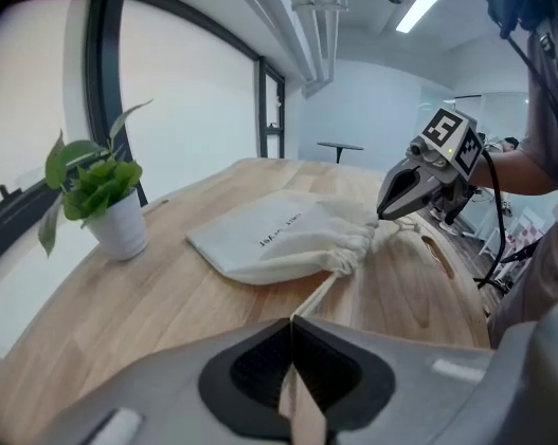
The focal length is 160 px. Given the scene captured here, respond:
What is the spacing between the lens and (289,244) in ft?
0.736

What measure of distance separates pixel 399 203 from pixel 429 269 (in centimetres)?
11.8

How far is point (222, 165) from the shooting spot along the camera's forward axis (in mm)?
1267

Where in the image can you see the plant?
[107, 205]

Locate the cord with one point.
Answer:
(316, 297)

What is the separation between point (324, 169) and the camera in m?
0.670

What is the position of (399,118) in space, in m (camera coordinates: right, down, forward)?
(2.180, -1.992, 2.293)

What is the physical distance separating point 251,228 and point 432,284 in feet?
0.967

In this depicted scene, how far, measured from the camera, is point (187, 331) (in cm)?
13.0

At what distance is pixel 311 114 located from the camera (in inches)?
108.57

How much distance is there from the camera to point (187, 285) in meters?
0.180

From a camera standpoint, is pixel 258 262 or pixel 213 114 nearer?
pixel 258 262

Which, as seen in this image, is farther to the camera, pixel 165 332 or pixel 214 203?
pixel 214 203

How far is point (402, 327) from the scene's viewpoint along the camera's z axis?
4.88 inches

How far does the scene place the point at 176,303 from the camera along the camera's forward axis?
0.157 metres

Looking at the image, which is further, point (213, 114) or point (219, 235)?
point (213, 114)

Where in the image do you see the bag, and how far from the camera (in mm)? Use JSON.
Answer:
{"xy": [286, 241], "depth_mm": 229}

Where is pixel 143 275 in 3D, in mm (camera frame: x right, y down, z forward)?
(-204, 73, 191)

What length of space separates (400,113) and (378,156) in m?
0.962

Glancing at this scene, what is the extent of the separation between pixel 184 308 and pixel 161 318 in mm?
31
